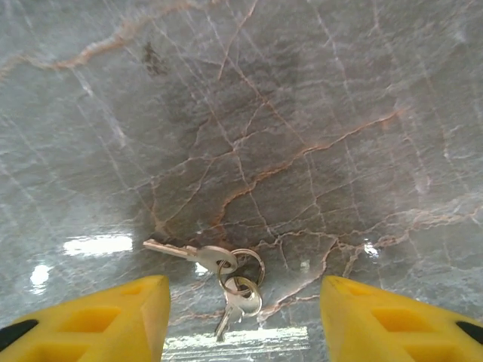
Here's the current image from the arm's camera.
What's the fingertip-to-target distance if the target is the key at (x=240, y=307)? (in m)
0.013 m
